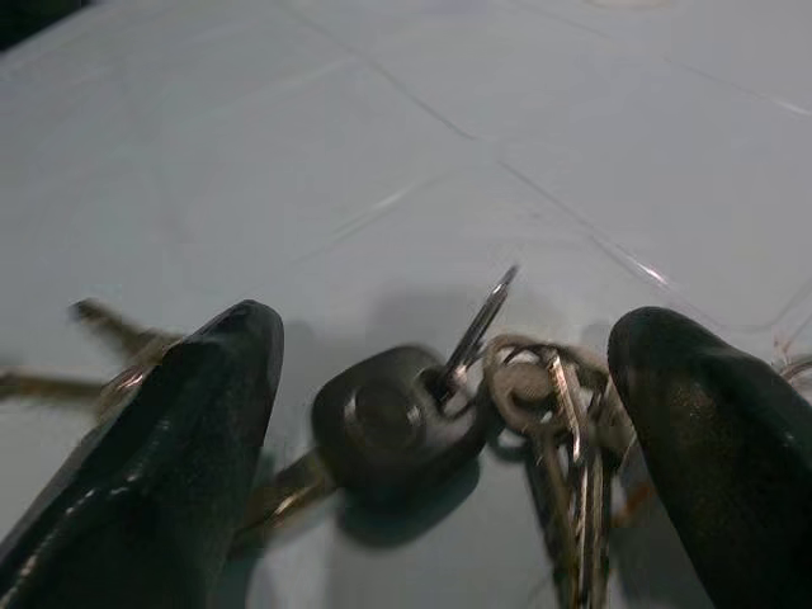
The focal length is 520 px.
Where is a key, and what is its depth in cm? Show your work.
Pixel: (399, 424)
Endpoints: (351, 368), (426, 490)
Apparent size = √((426 − 351)² + (490 − 368)²) = 143 px
Real size ≈ 2.7 cm
Depth = focal length × real size ÷ apparent size = 520 × 2.7 ÷ 143 = 9.8 cm
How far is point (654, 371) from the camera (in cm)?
8.3
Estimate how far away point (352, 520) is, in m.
0.10
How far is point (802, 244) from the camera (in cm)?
13.1
